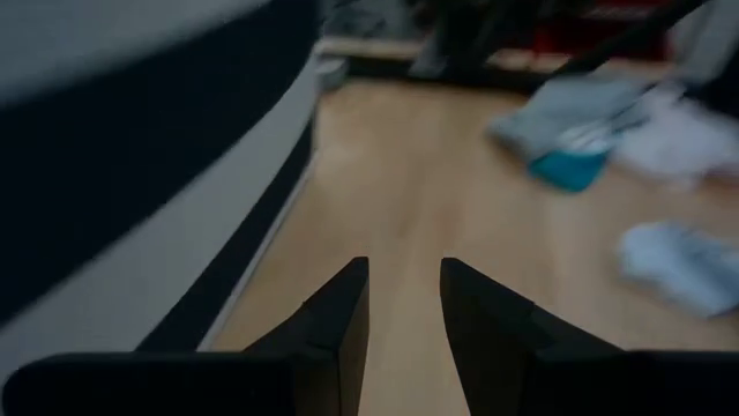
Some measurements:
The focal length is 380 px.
Query: Sideways distance, fingertips to the clothes seen at <576, 127>?
Result: 218 mm right
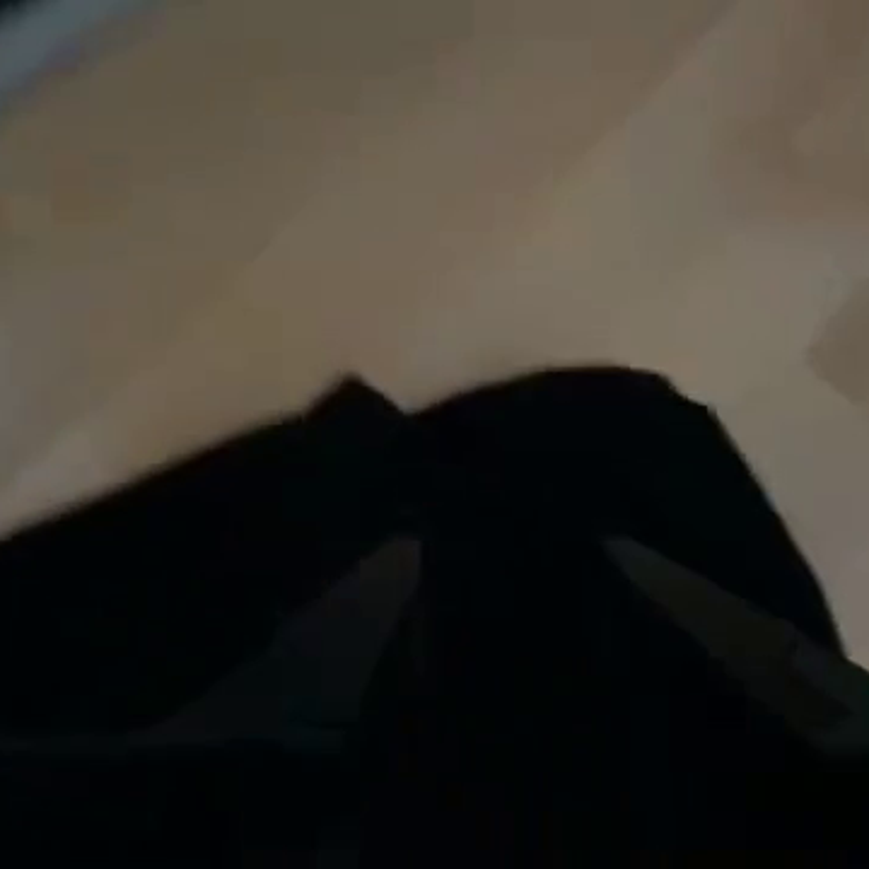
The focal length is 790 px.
Query: Sideways distance, fingertips to the cloth seen at <148, 604>?
Result: 78 mm left
